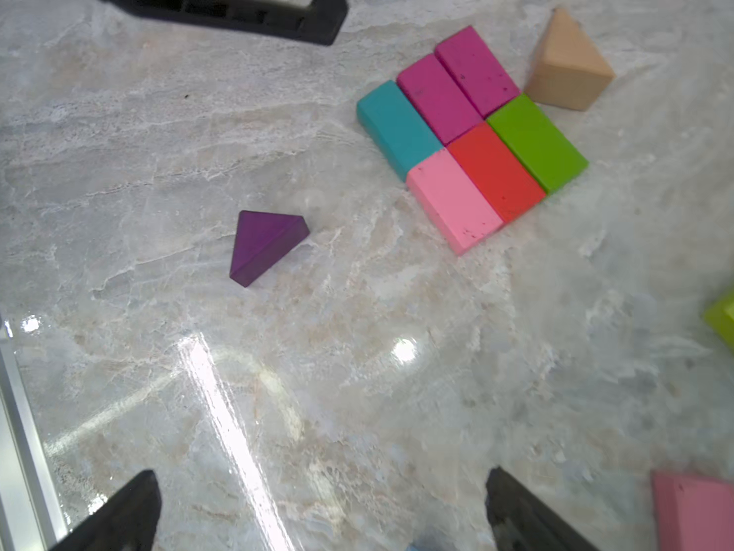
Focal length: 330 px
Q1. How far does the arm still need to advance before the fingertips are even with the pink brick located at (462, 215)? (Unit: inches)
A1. 5.7

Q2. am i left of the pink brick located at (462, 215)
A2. yes

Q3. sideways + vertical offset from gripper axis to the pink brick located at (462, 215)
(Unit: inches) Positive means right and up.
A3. (3.2, 1.5)

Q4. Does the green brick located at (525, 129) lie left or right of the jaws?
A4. right

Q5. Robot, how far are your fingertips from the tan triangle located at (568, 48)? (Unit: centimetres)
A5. 26.2

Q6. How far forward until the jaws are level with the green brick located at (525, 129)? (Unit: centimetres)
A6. 17.2

